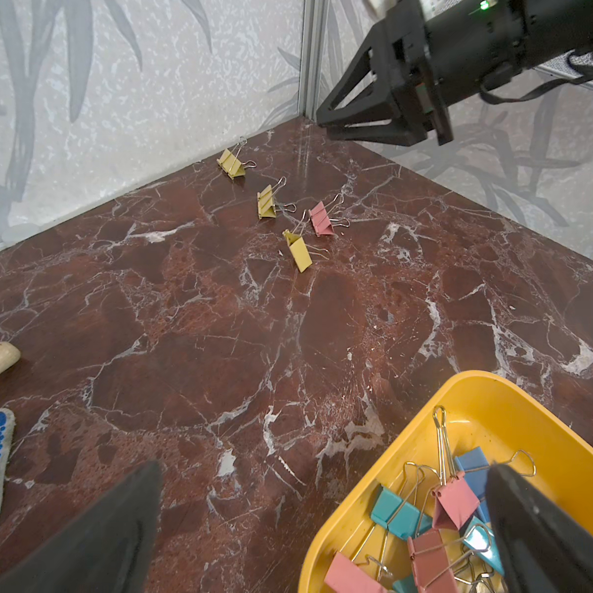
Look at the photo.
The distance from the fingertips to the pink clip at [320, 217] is 427 mm.
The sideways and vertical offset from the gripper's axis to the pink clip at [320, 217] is 1 mm right and 40 mm down.
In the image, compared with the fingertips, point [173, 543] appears lower.
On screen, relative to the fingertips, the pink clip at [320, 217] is higher.
